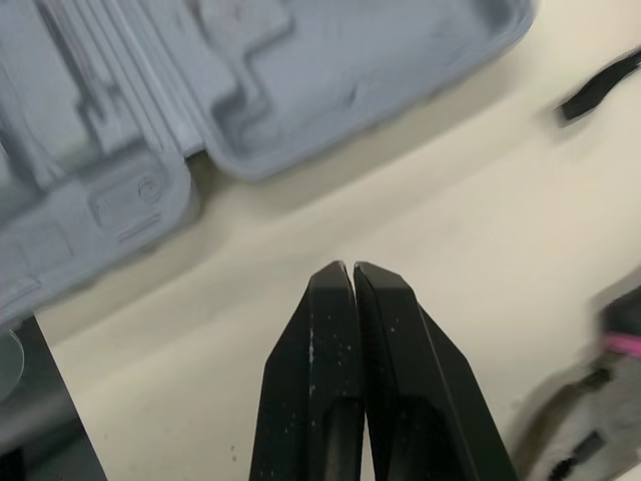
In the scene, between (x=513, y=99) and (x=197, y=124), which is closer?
(x=197, y=124)

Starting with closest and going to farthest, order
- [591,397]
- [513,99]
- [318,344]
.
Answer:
[318,344]
[591,397]
[513,99]

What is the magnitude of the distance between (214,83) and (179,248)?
0.194 feet

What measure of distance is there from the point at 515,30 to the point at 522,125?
3.5 centimetres

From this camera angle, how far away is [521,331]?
0.140m

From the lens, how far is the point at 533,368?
13.9cm

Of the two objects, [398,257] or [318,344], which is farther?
[398,257]

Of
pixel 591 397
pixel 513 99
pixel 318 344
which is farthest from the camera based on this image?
pixel 513 99

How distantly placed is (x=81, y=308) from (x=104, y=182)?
47 millimetres

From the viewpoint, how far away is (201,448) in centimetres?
13.8

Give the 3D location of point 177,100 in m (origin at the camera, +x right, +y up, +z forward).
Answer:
(-0.047, 0.047, 0.129)

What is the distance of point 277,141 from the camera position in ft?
0.465

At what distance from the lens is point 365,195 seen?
0.476ft

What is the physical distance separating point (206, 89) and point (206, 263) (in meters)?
0.060

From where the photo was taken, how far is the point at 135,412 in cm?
13.9

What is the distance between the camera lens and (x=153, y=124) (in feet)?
0.414

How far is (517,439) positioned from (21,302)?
171 millimetres

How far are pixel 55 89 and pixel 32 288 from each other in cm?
6.7

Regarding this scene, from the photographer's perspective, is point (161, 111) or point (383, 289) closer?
point (383, 289)

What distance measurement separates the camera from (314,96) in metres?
0.143

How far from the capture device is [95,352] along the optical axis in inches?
5.56

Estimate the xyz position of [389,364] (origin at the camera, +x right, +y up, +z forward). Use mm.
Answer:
(11, -19, 62)

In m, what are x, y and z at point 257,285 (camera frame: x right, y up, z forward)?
(-0.023, -0.015, 0.143)
